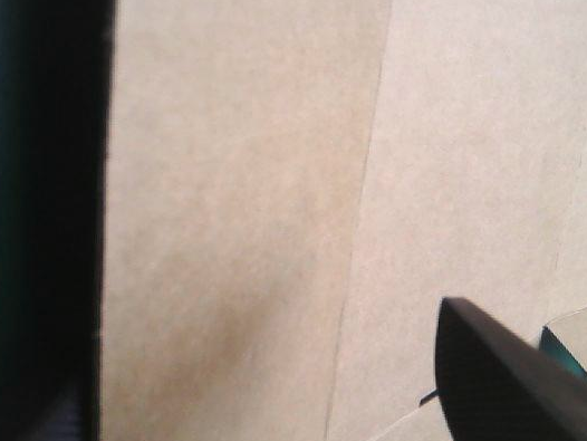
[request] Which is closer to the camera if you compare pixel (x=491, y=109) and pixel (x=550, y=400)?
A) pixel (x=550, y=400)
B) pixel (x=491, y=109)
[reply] A
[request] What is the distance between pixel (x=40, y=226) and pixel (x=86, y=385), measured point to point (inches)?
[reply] 1 inch
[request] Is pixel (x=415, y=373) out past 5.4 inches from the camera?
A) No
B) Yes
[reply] B
